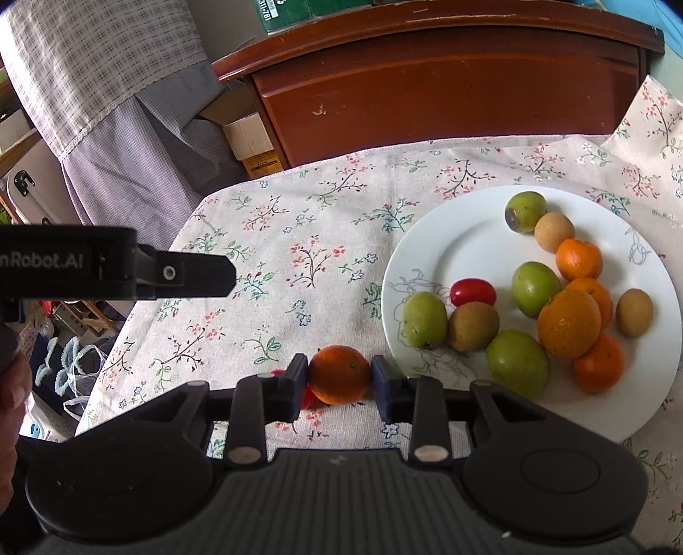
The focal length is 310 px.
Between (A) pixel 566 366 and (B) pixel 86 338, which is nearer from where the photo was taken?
(A) pixel 566 366

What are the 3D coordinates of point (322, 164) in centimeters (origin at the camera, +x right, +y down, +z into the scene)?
(-1.6, -14.1, 34.6)

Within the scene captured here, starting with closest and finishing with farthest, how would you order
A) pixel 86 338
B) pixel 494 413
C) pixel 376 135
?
pixel 494 413
pixel 376 135
pixel 86 338

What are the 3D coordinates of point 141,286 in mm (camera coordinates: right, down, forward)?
(-68, 0, 96)

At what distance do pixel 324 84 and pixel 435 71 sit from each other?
113 millimetres

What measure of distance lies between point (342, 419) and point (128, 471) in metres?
0.132

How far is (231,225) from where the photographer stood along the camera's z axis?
1.106 feet

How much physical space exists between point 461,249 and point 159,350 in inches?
10.05

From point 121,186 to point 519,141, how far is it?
0.608m

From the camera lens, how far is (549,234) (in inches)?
6.71

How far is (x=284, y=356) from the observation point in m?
0.203

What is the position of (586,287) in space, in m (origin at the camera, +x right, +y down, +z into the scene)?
(0.133, 0.000, 0.131)

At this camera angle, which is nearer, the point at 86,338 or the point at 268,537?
the point at 268,537

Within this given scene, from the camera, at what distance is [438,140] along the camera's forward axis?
0.300 m

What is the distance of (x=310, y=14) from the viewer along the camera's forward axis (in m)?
0.211

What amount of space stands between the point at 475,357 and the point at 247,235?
0.245 m

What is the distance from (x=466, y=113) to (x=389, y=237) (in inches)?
6.62

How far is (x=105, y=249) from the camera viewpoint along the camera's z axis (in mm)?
72

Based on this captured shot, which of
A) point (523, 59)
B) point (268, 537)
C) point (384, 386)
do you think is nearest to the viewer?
point (268, 537)

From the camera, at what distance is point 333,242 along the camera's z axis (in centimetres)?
26.2

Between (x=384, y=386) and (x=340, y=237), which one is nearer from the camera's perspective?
(x=384, y=386)

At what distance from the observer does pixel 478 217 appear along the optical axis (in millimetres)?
219

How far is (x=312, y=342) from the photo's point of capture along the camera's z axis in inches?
7.99
